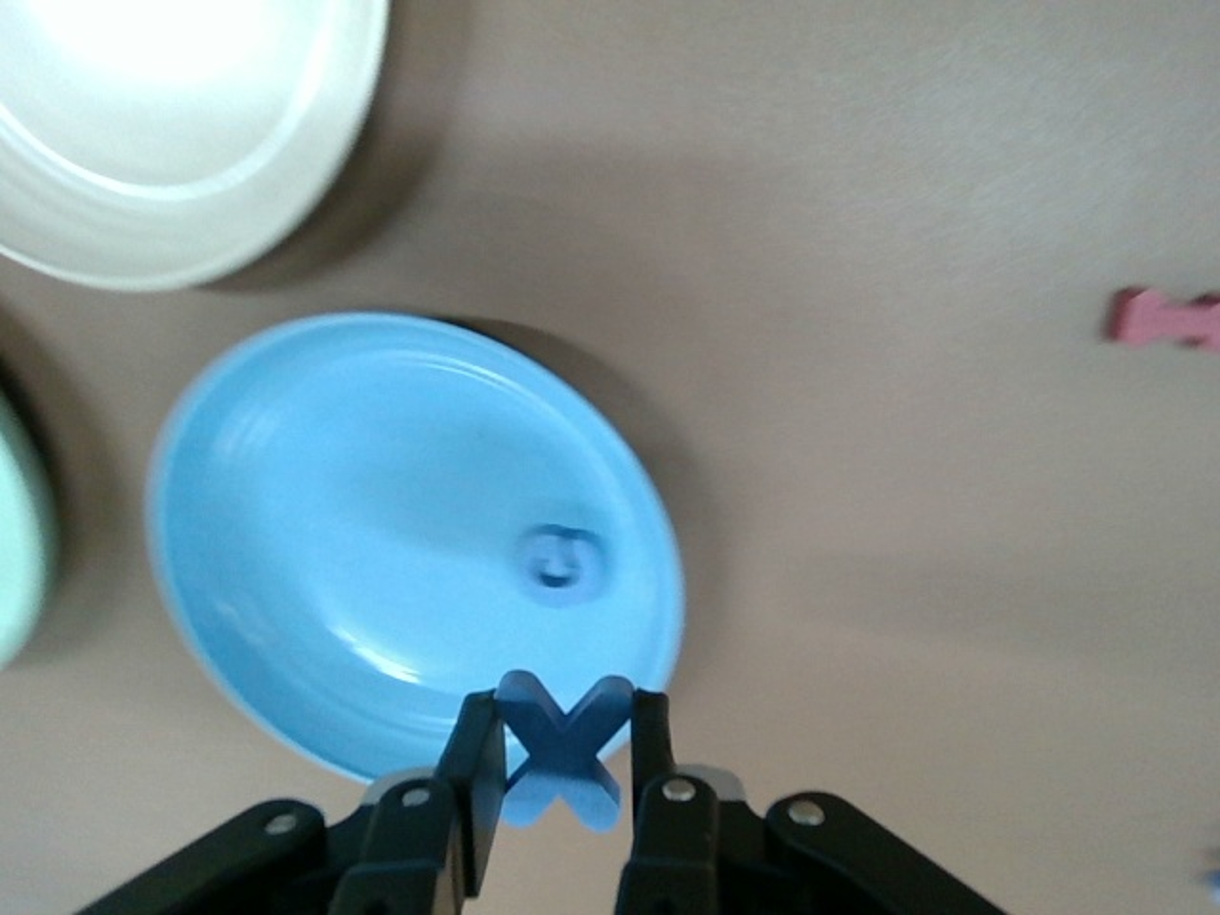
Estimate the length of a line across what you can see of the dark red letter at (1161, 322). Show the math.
Real span ≈ 1.4 cm
Endpoints: (1160, 341), (1163, 293)
Apparent span = √((1163 − 1160)² + (341 − 293)²) = 48 px
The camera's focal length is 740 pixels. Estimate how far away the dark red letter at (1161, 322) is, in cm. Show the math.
Depth = focal length × real span / apparent span = 740 × 1.4 / 48 = 21.6 cm
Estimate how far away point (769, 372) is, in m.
0.249
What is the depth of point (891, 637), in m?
0.278
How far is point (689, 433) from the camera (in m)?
0.260
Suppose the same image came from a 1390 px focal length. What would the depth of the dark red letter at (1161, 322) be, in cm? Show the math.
Depth = focal length × real span / apparent span = 1390 × 1.4 / 48 = 40.5 cm
